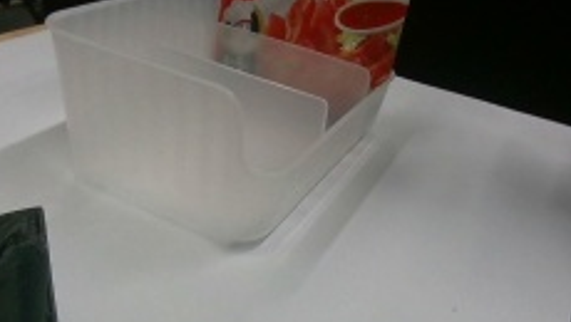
What distance is point (567, 271) from the camera at? (in millimeters) Around 319 millimeters.
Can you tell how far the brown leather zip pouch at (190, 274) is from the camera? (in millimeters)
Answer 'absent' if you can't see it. absent
Locate the bin with one point. Answer 'absent' if you can't see it. (214, 120)
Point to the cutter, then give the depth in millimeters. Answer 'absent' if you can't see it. absent
how much further is point (261, 127) than point (115, 283) from the cam
(in millimeters) 86 millimeters more distance.
